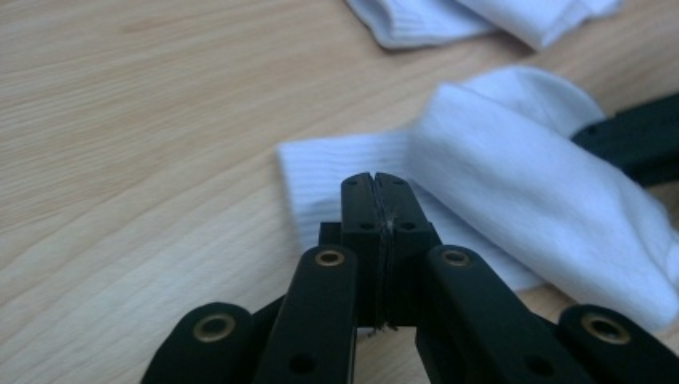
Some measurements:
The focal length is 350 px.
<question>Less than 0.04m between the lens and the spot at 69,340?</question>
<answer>no</answer>
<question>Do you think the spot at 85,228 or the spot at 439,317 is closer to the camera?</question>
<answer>the spot at 439,317</answer>
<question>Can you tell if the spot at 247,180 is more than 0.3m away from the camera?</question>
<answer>no</answer>
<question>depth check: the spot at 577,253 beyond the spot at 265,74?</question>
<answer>no</answer>
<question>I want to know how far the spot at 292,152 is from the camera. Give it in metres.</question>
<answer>approximately 0.136m</answer>
